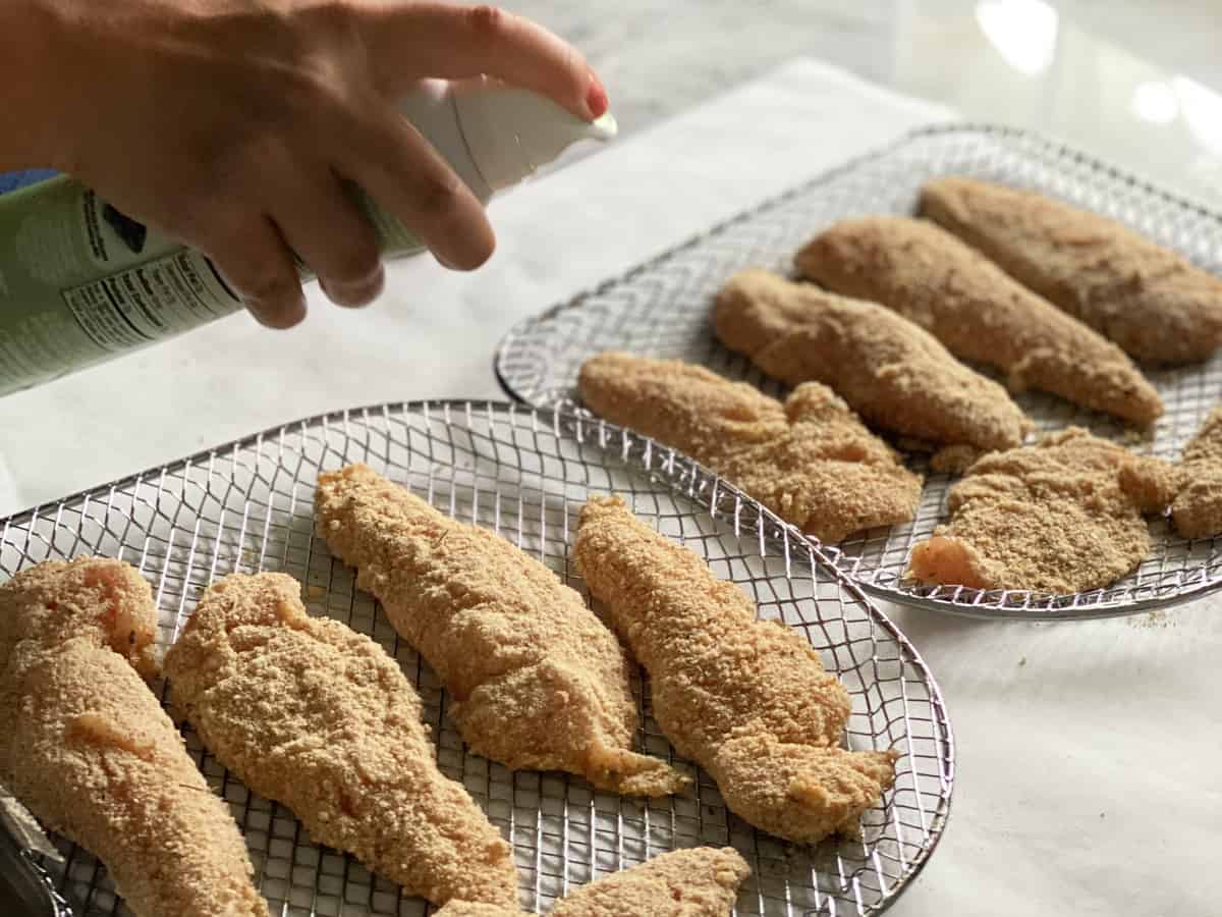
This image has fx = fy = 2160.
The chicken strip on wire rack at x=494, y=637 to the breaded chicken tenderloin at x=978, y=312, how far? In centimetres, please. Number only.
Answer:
23.4
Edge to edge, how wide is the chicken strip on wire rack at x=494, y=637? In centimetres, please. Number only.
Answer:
3.9
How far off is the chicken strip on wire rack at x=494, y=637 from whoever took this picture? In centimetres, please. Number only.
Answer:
53.8
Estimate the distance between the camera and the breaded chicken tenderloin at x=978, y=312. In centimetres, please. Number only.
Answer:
69.6
